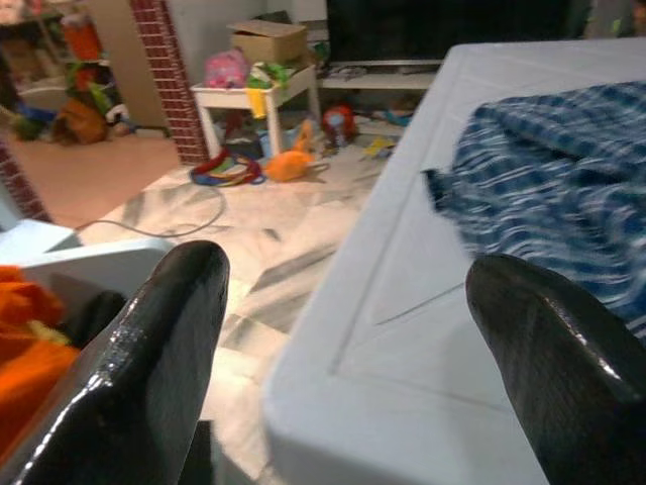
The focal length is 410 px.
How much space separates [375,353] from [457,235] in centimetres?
11.0

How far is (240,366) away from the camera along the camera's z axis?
1.093m

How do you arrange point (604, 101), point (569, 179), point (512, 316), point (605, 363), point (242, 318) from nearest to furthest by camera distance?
1. point (605, 363)
2. point (512, 316)
3. point (569, 179)
4. point (604, 101)
5. point (242, 318)

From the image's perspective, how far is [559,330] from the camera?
0.226ft

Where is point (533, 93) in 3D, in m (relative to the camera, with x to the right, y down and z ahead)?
(0.257, -0.188, 0.512)

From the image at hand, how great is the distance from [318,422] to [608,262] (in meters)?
0.170

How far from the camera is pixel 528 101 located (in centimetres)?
36.6

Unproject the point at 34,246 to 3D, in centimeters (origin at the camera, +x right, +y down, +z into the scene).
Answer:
(-79.2, 0.5, 110.5)

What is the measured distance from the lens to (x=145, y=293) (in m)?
0.072

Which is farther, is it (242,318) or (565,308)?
(242,318)

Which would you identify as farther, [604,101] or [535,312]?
[604,101]

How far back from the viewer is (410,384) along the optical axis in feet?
0.593

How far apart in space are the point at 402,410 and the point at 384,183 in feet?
0.668

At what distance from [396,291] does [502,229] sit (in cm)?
8.1

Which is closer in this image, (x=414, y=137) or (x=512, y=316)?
(x=512, y=316)

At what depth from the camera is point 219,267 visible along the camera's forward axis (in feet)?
0.309

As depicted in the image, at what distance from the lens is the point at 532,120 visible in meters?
0.316

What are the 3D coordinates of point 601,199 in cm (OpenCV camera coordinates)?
(16.0, -2.6, 24.0)

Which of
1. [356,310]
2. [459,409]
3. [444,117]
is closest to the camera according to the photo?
[459,409]

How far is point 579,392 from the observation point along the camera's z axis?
0.211 ft

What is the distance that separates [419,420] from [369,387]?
25 mm

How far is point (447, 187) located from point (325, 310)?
151 mm

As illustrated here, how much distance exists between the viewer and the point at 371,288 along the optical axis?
23.4 centimetres
